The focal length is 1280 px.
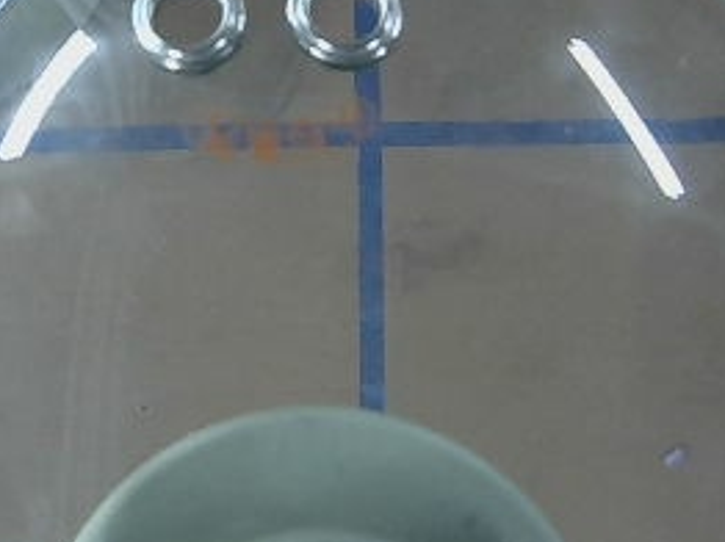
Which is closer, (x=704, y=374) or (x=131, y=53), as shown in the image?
(x=131, y=53)

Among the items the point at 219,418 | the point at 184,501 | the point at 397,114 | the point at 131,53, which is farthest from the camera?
the point at 397,114

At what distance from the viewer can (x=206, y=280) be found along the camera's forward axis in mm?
498

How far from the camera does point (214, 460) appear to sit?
16.1cm

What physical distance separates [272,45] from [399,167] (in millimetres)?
257

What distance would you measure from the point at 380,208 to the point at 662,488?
0.149 metres

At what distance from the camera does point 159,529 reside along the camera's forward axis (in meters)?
0.160

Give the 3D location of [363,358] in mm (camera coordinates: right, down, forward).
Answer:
(0, 34, 504)

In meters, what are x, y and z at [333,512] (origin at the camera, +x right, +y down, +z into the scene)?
(-0.004, 0.029, 0.160)

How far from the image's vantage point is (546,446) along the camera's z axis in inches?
20.02

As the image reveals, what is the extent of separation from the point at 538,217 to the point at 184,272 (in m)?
0.138

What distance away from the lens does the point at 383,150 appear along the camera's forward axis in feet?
1.631

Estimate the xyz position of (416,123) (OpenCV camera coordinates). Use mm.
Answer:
(21, -57, 492)

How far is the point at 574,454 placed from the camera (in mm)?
508

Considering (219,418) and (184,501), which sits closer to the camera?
(184,501)

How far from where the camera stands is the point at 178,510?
161 millimetres

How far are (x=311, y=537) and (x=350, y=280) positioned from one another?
0.349m

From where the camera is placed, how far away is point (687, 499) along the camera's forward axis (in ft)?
1.662

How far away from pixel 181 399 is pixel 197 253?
58 millimetres

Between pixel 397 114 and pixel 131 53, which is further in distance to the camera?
pixel 397 114

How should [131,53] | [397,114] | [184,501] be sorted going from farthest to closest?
[397,114]
[131,53]
[184,501]

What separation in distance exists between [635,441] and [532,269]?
7.5cm

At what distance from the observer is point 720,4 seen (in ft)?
0.701
